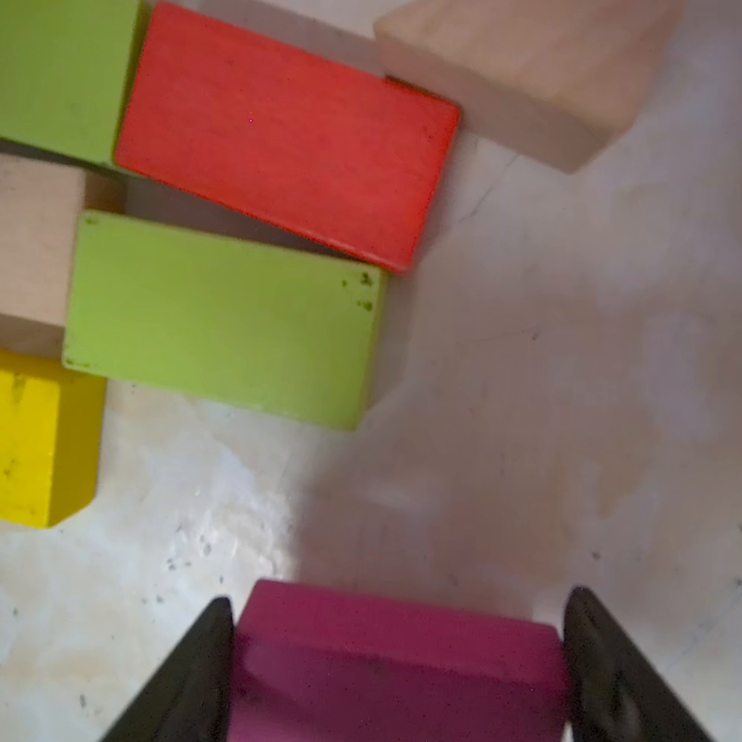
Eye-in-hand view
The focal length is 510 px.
[request] Answer false or true: the lime green block at 230,320 is to the left of the magenta block at 406,698.
[reply] true
[request] Taking x as the pixel column, increasing rightward, which object would argmax over x return: the lime green block at 230,320 or the tan triangle?
[reply] the tan triangle
[request] Two claims: the magenta block at 406,698 is to the left of the red block at 255,125, or the magenta block at 406,698 is to the right of the red block at 255,125, from the camera's view. Which direction appears in the false claim: left or right?
[reply] left
[request] Suppose you tipped the photo onto its side so its top edge faced right. Which of the lime green block at 230,320 or the tan triangle would sit nearer the right edge?
[reply] the tan triangle
[request] Tearing strips off a print of this image starting at its bottom, which of the magenta block at 406,698 or the tan triangle is torn away first?
[reply] the magenta block
[request] Suppose an object were set at the exact midpoint of the tan triangle and the red block at 255,125. Would it show up right of the tan triangle in the image?
[reply] no
